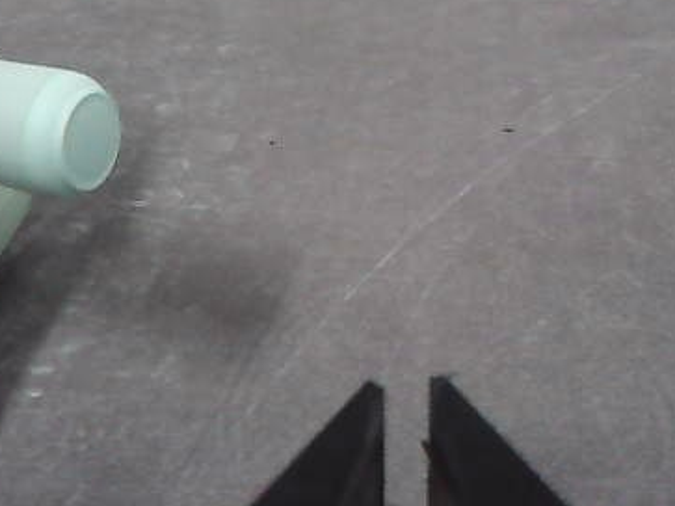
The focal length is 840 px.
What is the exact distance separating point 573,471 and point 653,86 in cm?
31.1

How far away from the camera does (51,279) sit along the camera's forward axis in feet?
1.116

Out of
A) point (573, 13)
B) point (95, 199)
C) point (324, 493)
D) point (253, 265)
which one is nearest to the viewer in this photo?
point (324, 493)

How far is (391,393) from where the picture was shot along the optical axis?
11.48 inches

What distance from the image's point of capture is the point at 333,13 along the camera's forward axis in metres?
0.584

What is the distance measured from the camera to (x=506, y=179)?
0.405m

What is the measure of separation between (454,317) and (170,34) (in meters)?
0.317

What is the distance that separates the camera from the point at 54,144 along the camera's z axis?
0.200 metres

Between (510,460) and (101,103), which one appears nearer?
(510,460)

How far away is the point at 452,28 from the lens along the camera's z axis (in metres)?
0.567

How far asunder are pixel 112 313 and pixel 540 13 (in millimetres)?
407

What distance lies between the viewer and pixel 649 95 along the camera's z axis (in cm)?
48.5

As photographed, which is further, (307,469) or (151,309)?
(151,309)

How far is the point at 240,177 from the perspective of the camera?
404mm

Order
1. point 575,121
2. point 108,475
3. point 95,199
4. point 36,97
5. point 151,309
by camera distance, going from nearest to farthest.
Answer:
point 36,97 < point 108,475 < point 151,309 < point 95,199 < point 575,121

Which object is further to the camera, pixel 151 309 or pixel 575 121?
pixel 575 121

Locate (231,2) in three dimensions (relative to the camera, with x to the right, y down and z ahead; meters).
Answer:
(-0.075, -0.178, 0.597)

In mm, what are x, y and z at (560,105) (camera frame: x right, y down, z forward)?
(129, -86, 474)

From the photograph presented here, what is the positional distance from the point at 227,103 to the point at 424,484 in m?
0.274

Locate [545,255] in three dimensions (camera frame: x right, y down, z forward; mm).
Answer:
(89, 1, 355)

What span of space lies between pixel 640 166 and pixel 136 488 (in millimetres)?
288

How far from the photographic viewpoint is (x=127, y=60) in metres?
0.512
